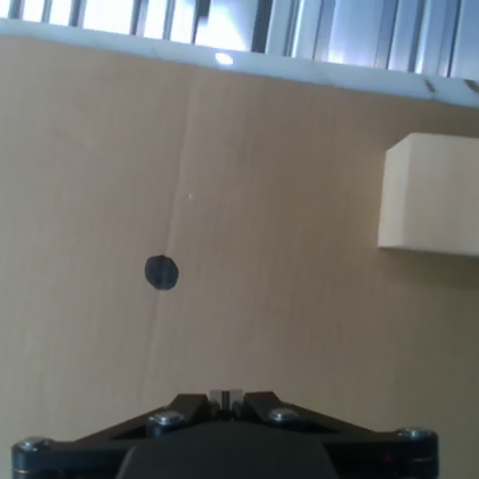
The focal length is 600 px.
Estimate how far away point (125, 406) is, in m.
0.376
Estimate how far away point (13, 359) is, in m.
0.378
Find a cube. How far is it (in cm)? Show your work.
Location: (451, 196)
Edge pixels: (444, 252), (455, 136)
Apparent size = sqrt((455 - 444)**2 + (252 - 136)**2) = 117 px
True size ~ 6.1 cm
Distance = focal length * true size / apparent size = 600 * 6.1 / 117 = 31.3 cm
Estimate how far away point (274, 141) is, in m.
0.377
